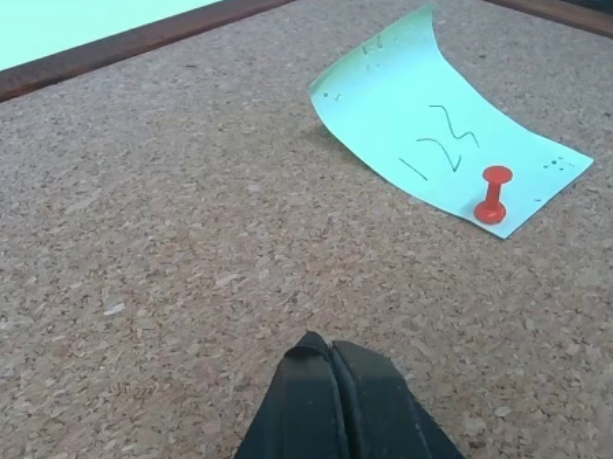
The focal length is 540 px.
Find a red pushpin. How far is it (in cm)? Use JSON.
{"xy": [490, 197], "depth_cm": 13.4}
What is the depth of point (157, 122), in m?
0.171
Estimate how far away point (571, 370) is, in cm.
10.8
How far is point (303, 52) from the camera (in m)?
0.206
